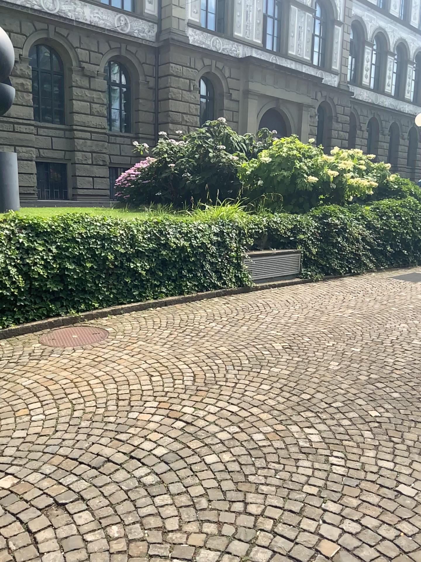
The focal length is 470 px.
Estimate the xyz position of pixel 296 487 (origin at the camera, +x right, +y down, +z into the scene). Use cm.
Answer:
(49, 120, 265)

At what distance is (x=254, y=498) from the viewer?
255 centimetres

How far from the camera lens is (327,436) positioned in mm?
3244

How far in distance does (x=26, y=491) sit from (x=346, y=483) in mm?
1814

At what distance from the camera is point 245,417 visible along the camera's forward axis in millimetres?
3523

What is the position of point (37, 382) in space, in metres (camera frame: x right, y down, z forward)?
(-1.51, 0.94, 4.11)

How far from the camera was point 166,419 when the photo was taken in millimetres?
3434

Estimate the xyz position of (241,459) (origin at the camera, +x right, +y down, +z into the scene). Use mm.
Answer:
(198, 1152, 2938)

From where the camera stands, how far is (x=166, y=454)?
2.97 m

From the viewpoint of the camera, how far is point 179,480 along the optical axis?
2.70 meters

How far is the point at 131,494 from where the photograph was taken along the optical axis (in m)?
2.58

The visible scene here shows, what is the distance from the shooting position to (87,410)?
3531 mm

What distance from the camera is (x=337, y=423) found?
11.3ft

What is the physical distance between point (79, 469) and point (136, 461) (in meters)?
0.34
